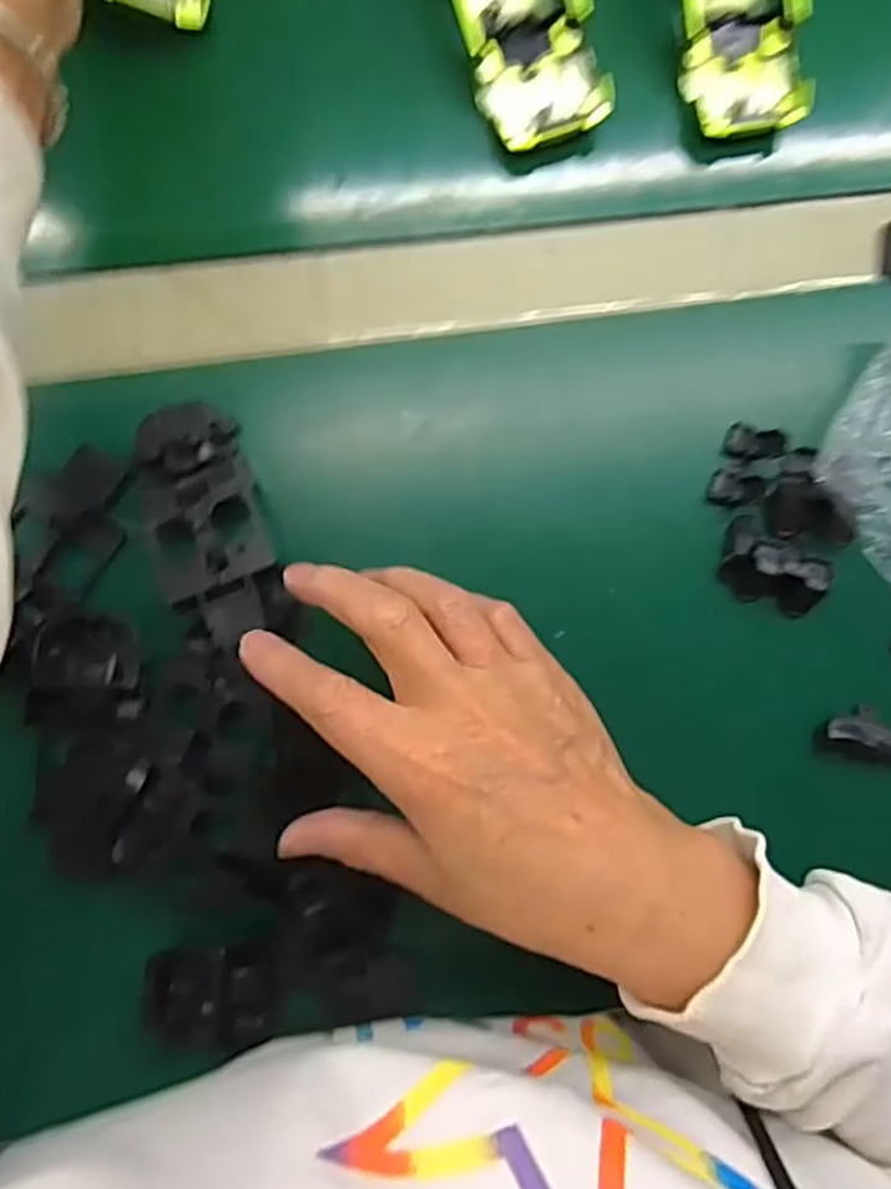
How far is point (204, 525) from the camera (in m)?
0.30
